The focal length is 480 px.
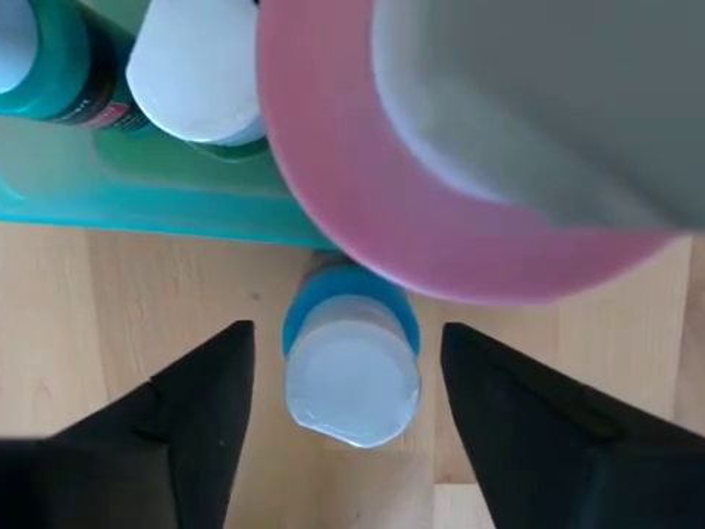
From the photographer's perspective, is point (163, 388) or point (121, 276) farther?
point (121, 276)

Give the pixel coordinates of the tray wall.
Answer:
(62,199)

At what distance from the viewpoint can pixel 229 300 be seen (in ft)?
0.626

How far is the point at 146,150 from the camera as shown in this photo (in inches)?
6.99

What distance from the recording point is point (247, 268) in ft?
0.618

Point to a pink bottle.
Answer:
[458, 234]

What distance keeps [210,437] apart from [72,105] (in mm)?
93

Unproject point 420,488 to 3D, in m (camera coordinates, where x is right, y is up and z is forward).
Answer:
(0.029, -0.096, 0.208)

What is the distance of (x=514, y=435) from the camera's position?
0.080 m

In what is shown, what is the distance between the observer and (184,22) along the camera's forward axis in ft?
0.243

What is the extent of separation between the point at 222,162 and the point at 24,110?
7.9 cm

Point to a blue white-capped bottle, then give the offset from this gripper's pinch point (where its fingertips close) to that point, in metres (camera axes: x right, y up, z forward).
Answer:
(347, 385), offset (-0.002, -0.005, -0.018)

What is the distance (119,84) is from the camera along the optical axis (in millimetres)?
129

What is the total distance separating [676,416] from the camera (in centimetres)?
20.2

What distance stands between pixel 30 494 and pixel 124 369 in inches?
7.19

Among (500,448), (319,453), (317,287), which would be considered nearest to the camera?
(500,448)

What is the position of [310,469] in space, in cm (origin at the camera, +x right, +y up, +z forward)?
(-1.8, -8.9, 20.6)

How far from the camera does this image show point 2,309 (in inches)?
7.51

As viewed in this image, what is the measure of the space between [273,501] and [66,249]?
0.141 meters
